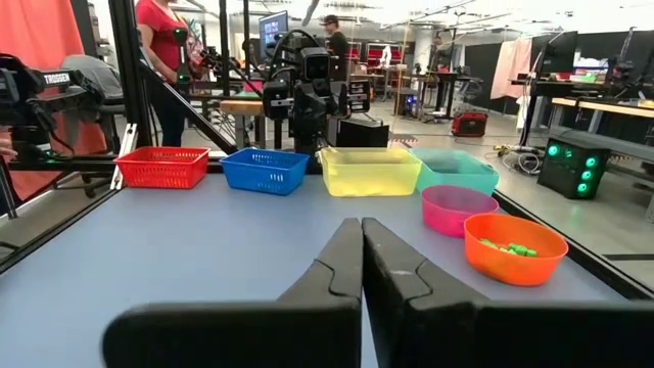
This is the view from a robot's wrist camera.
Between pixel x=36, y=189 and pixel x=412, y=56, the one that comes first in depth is pixel x=36, y=189.
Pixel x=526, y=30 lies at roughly 4.5 metres from the camera.
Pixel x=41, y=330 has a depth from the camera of 0.3 metres.
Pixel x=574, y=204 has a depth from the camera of 2.9 metres.
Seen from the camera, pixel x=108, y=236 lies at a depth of 0.5 metres.
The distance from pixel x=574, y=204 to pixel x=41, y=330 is 3.5 metres.
